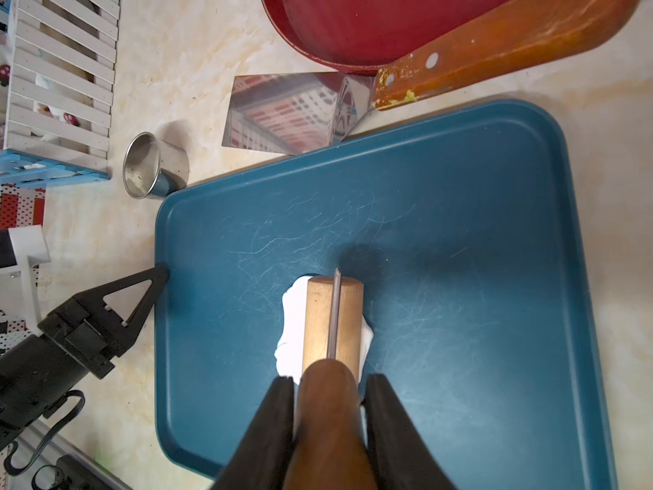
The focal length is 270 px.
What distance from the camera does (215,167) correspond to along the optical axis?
28.7cm

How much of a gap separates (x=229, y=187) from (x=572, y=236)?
267 millimetres

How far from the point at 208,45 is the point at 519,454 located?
0.426m

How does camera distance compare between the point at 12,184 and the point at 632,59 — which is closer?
the point at 632,59

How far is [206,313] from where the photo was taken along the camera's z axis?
0.909 ft

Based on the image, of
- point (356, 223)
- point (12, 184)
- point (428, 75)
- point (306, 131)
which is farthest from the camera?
point (12, 184)

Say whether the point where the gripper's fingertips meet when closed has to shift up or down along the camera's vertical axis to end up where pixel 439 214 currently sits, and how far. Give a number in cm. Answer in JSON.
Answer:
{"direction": "up", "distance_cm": 6.8}

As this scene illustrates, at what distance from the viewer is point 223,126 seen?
0.284 metres

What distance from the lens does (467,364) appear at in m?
0.174

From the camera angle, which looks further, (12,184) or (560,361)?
(12,184)

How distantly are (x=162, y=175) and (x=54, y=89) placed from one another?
0.242 meters

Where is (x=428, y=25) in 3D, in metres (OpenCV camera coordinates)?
(0.072, -0.145, 0.193)

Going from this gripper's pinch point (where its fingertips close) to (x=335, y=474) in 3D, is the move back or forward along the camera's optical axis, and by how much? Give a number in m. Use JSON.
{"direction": "back", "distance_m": 0.037}

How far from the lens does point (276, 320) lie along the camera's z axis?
239mm

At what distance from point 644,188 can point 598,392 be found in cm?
10.3

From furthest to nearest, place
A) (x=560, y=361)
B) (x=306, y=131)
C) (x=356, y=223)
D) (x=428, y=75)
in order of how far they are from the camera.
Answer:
(x=306, y=131) > (x=356, y=223) > (x=560, y=361) > (x=428, y=75)

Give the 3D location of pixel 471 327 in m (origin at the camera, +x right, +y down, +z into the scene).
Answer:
(0.091, 0.049, 0.174)

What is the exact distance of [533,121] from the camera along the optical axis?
16.3 centimetres

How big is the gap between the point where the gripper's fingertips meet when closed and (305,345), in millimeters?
69

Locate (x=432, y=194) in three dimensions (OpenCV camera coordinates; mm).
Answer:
(72, -32, 188)

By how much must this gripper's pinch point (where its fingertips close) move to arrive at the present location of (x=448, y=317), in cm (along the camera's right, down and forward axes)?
(7.9, -0.6, 8.4)

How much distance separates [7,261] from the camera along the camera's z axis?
9.10 inches

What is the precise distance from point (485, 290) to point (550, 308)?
3.3 centimetres

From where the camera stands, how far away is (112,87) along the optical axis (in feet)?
1.306

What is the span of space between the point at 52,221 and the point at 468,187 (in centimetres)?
61.8

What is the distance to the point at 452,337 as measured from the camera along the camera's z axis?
0.586ft
